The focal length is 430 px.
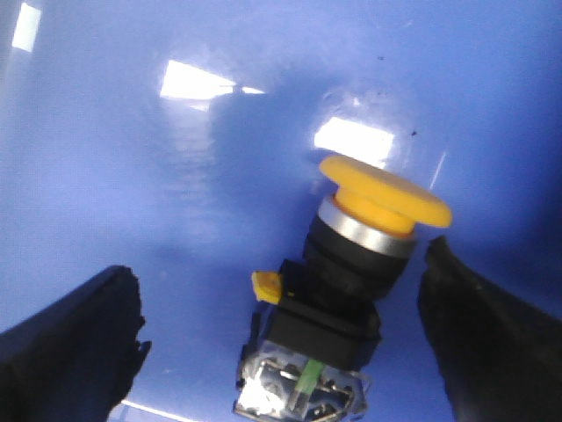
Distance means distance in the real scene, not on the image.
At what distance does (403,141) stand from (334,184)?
0.026 m

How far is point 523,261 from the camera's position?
145mm

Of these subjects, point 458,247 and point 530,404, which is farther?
point 458,247

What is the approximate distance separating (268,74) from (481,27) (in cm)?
6.7

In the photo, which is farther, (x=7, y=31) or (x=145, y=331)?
(x=145, y=331)

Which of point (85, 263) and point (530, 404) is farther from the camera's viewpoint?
point (85, 263)

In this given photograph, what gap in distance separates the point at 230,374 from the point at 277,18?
0.393 feet

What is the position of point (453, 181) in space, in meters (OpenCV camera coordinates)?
(0.056, -0.003, 0.141)

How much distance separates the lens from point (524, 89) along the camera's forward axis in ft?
0.447

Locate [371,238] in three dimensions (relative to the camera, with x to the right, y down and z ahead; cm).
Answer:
(2.3, 1.2, 11.1)

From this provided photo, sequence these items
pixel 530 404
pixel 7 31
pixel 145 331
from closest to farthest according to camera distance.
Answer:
1. pixel 530 404
2. pixel 7 31
3. pixel 145 331

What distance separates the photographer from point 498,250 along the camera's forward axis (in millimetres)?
145

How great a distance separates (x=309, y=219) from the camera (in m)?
0.142

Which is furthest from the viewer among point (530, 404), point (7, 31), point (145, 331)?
point (145, 331)

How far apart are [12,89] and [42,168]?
0.025m

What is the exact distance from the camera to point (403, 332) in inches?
5.88

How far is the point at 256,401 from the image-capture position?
123 mm

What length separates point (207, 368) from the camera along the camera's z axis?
0.498 feet

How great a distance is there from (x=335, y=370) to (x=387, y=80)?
0.088 m

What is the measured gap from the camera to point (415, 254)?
0.145 m

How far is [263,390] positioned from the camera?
0.122 metres

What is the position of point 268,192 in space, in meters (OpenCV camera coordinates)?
(-0.004, 0.000, 0.141)

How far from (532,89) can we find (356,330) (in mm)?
93
